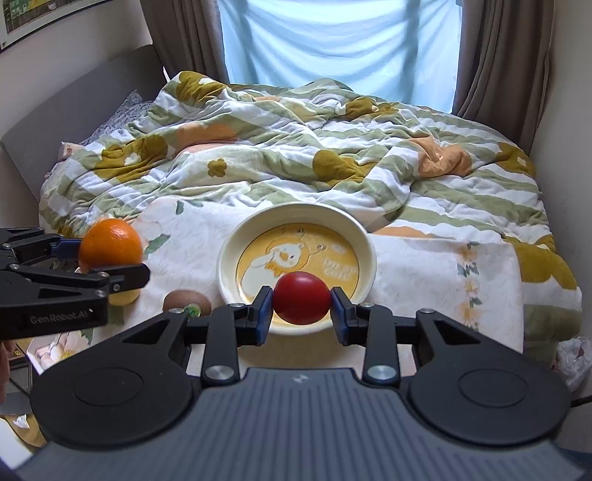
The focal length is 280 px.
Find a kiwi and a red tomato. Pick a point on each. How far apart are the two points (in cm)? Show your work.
Kiwi: at (192, 301), depth ≈ 30.0 cm
Red tomato: at (300, 296), depth ≈ 12.9 cm
Offset across the image ≈ 13.8 cm
Depth offset = 30.0 - 12.9 = 17.1 cm
Total distance = √(offset across the image² + depth offset²) = √(13.8² + 17.1²) = 22.0 cm
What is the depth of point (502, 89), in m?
0.898
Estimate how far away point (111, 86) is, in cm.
108.3
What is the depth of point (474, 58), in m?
0.889
